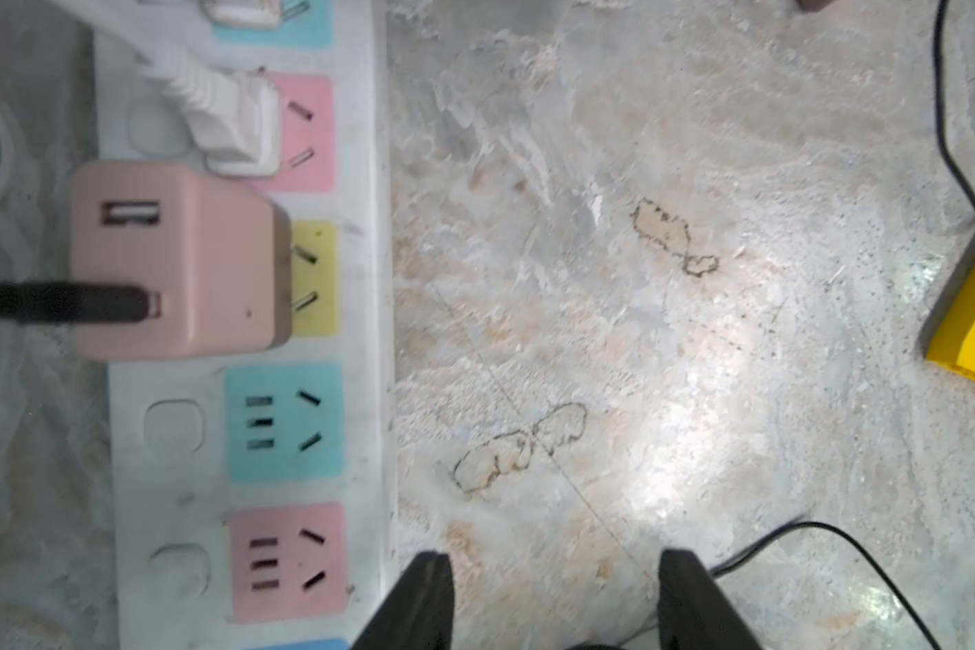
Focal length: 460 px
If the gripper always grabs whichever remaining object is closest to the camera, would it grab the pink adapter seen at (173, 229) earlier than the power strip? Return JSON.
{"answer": "yes"}
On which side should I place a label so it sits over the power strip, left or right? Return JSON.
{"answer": "left"}
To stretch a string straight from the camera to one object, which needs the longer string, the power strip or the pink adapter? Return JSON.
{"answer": "the power strip"}
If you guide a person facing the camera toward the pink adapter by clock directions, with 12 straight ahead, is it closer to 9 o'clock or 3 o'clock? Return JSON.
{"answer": "3 o'clock"}
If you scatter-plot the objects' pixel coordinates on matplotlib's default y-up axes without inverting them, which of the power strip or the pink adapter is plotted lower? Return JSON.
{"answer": "the pink adapter"}
